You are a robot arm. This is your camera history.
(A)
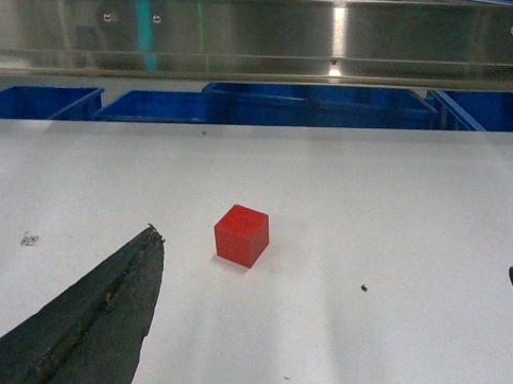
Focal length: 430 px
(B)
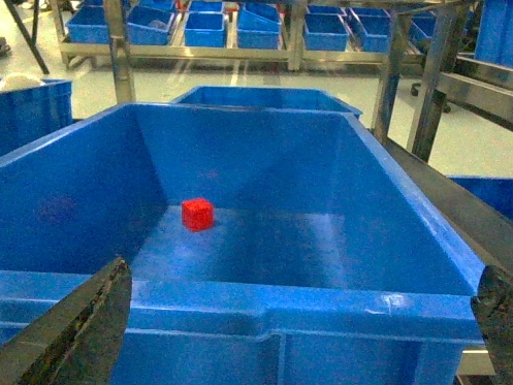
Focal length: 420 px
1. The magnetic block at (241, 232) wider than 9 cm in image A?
No.
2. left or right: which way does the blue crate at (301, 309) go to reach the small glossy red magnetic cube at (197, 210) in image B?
Left.
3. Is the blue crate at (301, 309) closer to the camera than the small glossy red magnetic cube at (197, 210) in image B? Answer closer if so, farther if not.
Closer.
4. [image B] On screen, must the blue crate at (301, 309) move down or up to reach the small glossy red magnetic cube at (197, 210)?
Up.
